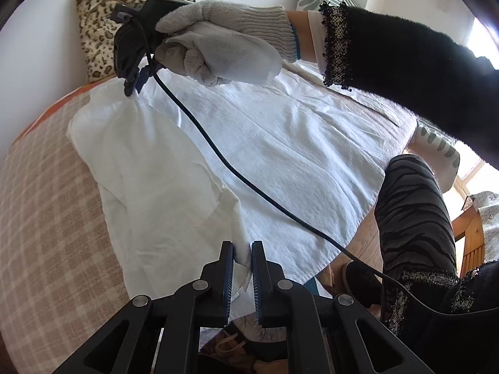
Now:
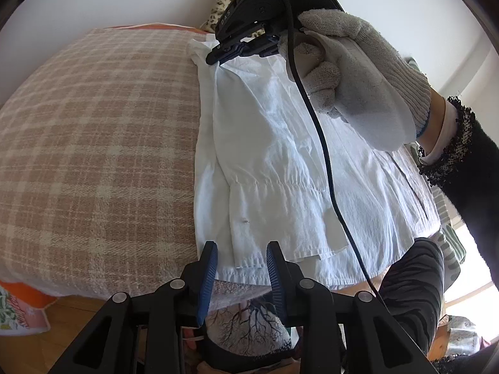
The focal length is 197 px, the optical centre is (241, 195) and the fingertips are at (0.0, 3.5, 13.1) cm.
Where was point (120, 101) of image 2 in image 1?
[49, 205]
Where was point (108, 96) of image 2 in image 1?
[41, 206]
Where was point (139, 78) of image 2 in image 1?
[52, 175]
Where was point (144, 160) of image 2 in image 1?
[78, 241]
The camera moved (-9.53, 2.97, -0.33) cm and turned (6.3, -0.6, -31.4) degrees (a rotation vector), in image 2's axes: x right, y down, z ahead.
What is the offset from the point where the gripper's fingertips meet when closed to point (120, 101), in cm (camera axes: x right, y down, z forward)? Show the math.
In image 1: (49, 205)
Lens distortion: too large to triangulate
Depth ≈ 16.5 cm
Right of the camera ≈ -12.9 cm
Down from the camera ≈ -10.1 cm
From the fingertips = (right, down, depth) - fingertips = (-12.9, -10.1, 16.5) - (0.0, 3.5, 13.1) = (-12.9, -13.6, 3.4) cm
If I closed now, would that point be between the fingertips? no
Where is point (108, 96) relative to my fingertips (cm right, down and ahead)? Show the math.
In image 1: (41, 206)
Lens distortion: too large to triangulate
Depth ≈ 16.3 cm
Right of the camera ≈ -14.9 cm
Down from the camera ≈ -11.1 cm
From the fingertips = (right, down, depth) - fingertips = (-14.9, -11.1, 16.3) - (0.0, 3.5, 13.1) = (-14.9, -14.6, 3.2) cm
If I closed now, would that point be between the fingertips? no
